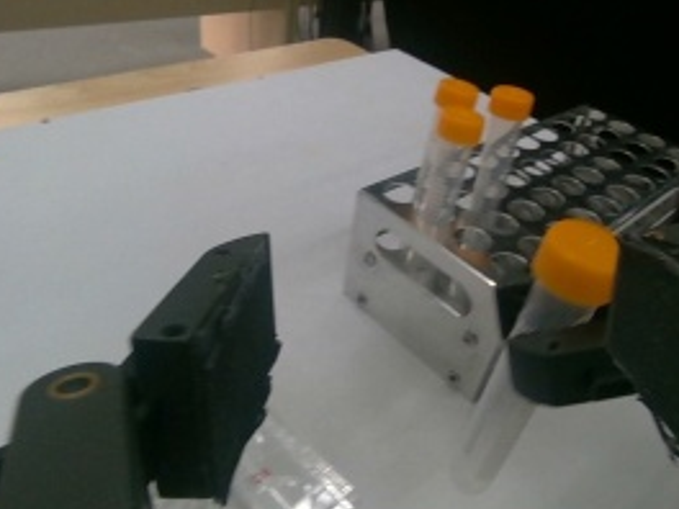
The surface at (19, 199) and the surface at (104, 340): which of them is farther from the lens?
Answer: The surface at (19, 199) is further.
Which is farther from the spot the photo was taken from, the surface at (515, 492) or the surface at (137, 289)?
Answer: Probably the surface at (137, 289).
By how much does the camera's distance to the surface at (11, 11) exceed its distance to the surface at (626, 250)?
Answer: My estimate is 51.1 inches.
